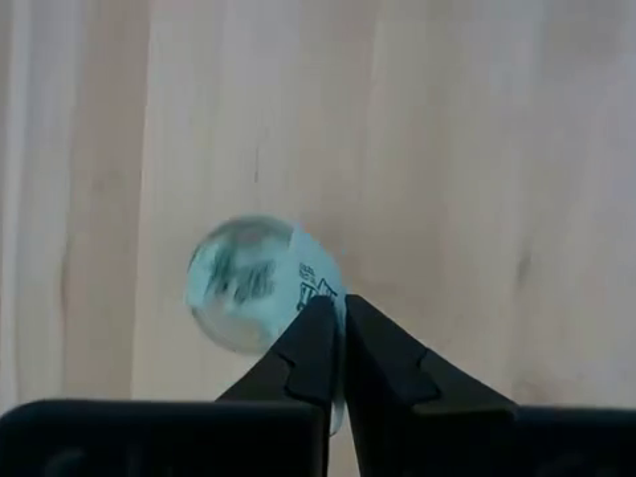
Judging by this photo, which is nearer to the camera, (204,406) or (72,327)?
(204,406)

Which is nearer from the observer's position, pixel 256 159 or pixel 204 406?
pixel 204 406

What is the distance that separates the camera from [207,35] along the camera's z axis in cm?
27.2

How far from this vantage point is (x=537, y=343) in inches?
10.76

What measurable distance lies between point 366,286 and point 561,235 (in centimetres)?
12.2

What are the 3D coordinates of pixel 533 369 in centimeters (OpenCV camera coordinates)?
(13.2, 8.0, 27.3)

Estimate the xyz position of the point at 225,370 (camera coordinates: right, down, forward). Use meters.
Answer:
(-0.060, 0.085, 0.272)

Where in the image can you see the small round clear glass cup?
(256, 284)

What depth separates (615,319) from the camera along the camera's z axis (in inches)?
10.77

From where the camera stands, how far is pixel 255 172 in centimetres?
27.3

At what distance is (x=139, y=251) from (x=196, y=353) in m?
0.076

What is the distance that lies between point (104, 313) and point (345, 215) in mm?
171

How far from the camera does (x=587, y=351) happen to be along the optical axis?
0.274 meters

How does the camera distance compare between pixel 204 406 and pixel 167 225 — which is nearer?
pixel 204 406

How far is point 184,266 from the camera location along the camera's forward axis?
0.273m

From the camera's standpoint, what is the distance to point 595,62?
0.273m

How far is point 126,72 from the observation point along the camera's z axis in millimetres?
272

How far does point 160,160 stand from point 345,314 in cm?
21.9
